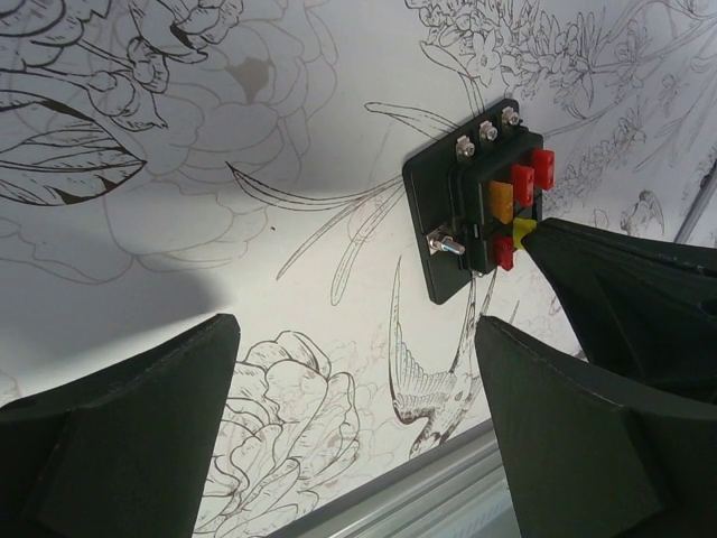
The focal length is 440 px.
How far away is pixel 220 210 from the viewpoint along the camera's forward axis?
5.69 inches

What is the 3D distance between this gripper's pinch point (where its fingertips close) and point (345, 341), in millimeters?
61

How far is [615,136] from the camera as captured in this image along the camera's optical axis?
11.29 inches

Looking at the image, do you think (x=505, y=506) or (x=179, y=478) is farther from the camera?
(x=505, y=506)

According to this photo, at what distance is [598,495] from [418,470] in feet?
0.865

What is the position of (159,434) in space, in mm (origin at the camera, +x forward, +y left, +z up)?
(95, 43, -36)

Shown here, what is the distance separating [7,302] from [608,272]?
211 mm

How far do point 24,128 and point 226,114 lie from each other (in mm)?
51

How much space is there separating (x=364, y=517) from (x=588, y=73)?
0.305 m

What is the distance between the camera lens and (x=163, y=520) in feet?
0.316

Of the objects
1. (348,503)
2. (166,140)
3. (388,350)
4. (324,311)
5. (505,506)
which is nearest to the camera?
(166,140)

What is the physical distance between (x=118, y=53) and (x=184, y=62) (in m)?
0.016

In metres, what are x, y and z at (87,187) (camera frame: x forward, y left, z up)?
(0.119, 0.074, 0.023)

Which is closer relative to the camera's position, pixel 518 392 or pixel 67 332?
pixel 518 392

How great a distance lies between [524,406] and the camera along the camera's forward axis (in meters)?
0.104

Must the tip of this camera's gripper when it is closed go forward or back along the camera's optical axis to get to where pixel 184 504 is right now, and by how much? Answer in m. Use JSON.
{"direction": "back", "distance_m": 0.042}

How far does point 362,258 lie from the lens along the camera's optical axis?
0.192 m

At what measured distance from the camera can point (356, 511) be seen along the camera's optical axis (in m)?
0.288

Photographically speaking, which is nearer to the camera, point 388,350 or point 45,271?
point 45,271

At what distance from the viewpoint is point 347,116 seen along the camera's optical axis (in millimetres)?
159

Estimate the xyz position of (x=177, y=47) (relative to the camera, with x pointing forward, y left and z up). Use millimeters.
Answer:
(118, 49, 61)

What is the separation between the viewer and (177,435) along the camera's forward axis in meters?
0.104

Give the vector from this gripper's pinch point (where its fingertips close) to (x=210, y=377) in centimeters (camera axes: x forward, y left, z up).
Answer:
(-2.4, 3.6, -1.3)

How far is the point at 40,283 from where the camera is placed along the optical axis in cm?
12.1

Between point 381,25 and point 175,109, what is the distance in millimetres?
77

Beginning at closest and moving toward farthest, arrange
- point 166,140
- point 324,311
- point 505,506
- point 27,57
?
point 27,57, point 166,140, point 324,311, point 505,506

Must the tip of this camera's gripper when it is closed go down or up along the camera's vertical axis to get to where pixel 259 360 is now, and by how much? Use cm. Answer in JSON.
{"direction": "down", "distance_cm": 1.9}
